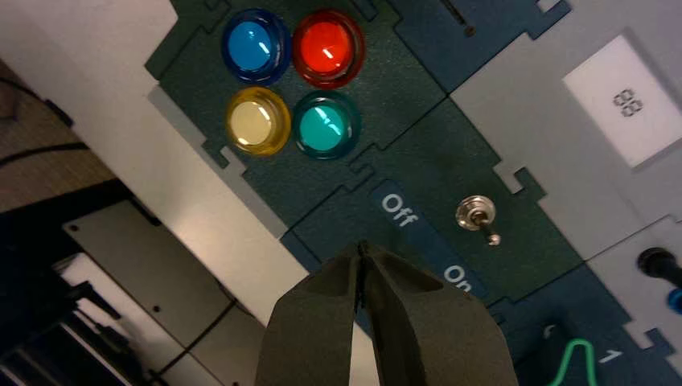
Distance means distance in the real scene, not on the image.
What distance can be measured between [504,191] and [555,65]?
0.055 metres

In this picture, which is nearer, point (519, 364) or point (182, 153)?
point (519, 364)

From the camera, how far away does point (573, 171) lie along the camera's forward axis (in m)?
0.145

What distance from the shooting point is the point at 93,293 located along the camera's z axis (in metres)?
0.342

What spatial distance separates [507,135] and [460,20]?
0.051 m

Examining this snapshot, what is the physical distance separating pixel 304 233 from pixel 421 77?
0.301 feet

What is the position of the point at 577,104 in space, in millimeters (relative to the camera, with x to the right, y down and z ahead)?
(97, -35, 138)

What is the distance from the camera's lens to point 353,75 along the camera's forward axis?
0.487 ft

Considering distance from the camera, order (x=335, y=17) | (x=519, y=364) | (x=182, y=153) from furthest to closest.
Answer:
1. (x=182, y=153)
2. (x=519, y=364)
3. (x=335, y=17)

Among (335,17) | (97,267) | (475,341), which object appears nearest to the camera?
(475,341)

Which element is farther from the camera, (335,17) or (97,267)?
(97,267)

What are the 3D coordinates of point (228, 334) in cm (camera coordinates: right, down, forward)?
(-15.3, 19.8, 47.2)

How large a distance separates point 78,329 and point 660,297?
43.9cm

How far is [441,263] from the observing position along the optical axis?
0.165m

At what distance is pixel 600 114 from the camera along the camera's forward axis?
13.8 centimetres

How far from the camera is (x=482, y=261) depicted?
0.531 feet

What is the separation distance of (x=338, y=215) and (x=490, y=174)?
0.072 m

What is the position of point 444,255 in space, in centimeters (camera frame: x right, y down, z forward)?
(5.1, 3.1, 16.4)

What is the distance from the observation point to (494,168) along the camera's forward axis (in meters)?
0.150

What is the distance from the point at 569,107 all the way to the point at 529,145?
0.067 feet

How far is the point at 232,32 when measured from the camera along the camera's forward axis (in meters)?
0.145

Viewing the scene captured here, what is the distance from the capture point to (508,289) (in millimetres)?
163

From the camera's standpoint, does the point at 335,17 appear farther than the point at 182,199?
No
